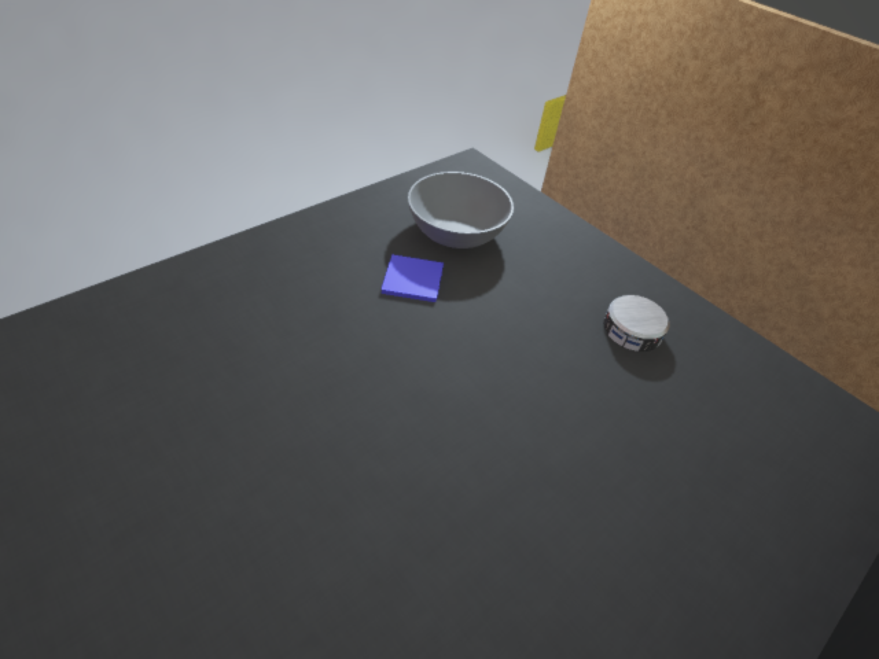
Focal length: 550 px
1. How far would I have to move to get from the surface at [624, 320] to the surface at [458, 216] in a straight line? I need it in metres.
0.34 metres
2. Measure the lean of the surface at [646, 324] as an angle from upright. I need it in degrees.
90°
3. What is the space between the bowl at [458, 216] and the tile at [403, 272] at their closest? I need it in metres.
0.03 metres
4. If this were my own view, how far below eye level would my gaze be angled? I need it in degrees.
47°
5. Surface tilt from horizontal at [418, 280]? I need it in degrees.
0°
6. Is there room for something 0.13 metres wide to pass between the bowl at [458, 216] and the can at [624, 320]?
yes
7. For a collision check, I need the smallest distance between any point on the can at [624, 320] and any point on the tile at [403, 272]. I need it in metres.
0.24 metres
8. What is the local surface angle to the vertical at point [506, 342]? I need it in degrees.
90°
